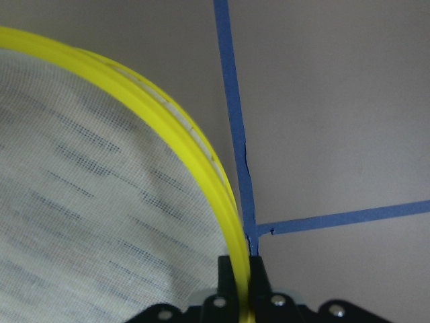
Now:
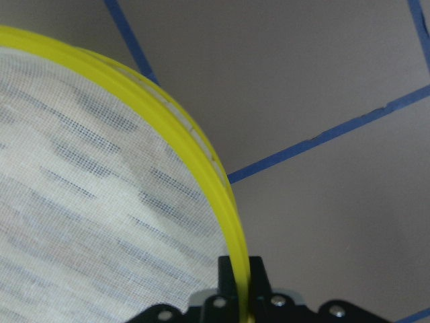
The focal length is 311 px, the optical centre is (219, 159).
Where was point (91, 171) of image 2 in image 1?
moved
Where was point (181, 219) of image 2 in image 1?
moved
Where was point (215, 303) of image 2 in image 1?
on the gripper
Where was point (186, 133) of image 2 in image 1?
moved
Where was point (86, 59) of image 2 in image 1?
moved
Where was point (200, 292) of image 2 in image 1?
moved
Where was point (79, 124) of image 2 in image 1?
moved
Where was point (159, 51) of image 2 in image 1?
out of view
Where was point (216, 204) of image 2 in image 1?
moved
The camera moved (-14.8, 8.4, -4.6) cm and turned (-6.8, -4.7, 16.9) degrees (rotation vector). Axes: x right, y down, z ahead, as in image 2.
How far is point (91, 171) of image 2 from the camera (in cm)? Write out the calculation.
Same point in image 1: it moved, so can't triangulate
Estimated depth ≈ 15.7 cm
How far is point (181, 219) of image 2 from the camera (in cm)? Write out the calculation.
Same point in image 1: it moved, so can't triangulate
Estimated depth ≈ 16.3 cm
